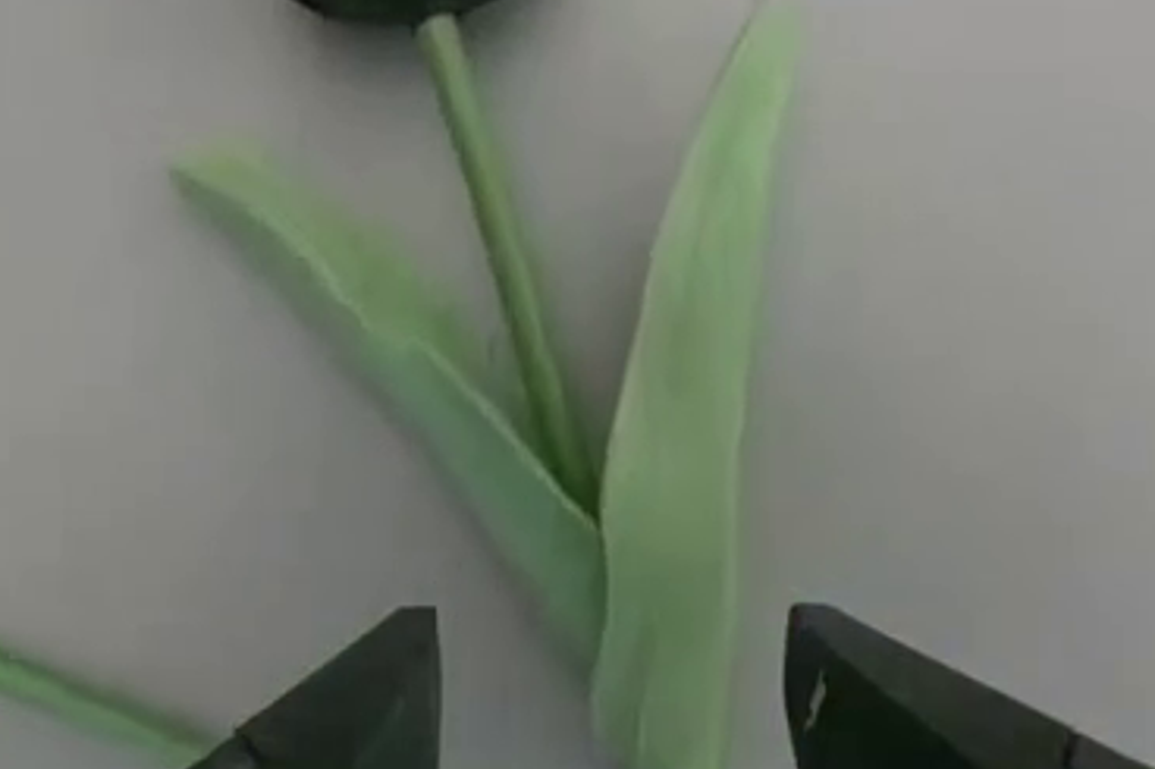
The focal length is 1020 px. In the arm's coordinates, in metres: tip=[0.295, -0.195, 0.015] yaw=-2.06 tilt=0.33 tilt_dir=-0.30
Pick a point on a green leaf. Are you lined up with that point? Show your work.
Green leaf: at (676, 437)
Going straight down, the gripper lands at: (613, 630)
Gap right in the image ≈ 0.007 m
Gap up in the image ≈ 0.022 m
Image right, in the arm's axes = (cos(yaw), sin(yaw)) = (cos(-2.06), sin(-2.06)) = (-0.470, -0.883)
Image up, in the arm's axes = (-sin(yaw), cos(yaw)) = (0.883, -0.470)
Move = gap right × image right + gap up × image up = 0.007 × (-0.470, -0.883) + 0.022 × (0.883, -0.470) = (0.016, -0.017) m
New position = tip + move = (0.295, -0.195) + (0.016, -0.017) = (0.311, -0.212) m
Length of the move = √(0.016² + (-0.017)²) = 0.023 m
Lined up (within 0.02 m)? 0.023 ≥ 0.02, so no
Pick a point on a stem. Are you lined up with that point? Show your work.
Stem: at (506, 249)
Going straight down, the gripper lands at: (613, 630)
Gap right in the image ≈ -0.013 m
Gap up in the image ≈ 0.046 m
Image right, in the arm's axes = (cos(yaw), sin(yaw)) = (cos(-2.06), sin(-2.06)) = (-0.470, -0.883)
Image up, in the arm's axes = (-sin(yaw), cos(yaw)) = (0.883, -0.470)
Move = gap right × image right + gap up × image up = -0.013 × (-0.470, -0.883) + 0.046 × (0.883, -0.470) = (0.047, -0.010) m
New position = tip + move = (0.295, -0.195) + (0.047, -0.010) = (0.342, -0.205) m
Length of the move = √(0.047² + (-0.010)²) = 0.048 m
Lined up (within 0.02 m)? 0.048 ≥ 0.02, so no
